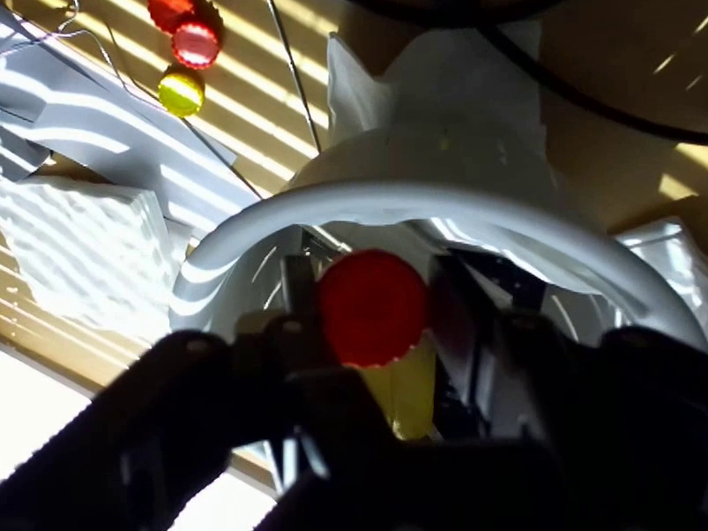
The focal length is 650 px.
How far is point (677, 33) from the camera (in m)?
0.335
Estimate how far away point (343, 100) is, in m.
0.404
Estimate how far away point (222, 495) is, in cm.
76.1
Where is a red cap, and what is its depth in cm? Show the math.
Location: (193, 38)
Opposite edges: (173, 33), (217, 55)
Apparent span = sqrt((217 - 173)**2 + (55 - 33)**2) = 49 px
Actual span ~ 3.1 cm
Distance from the camera = focal length * actual span / apparent span = 650 * 3.1 / 49 = 41.1 cm
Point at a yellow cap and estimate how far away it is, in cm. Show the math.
Location: (181, 86)
Opposite edges: (158, 94), (204, 94)
Apparent span = 204 - 158 = 46 px
Actual span ~ 3.3 cm
Distance from the camera = focal length * actual span / apparent span = 650 * 3.3 / 46 = 46.6 cm
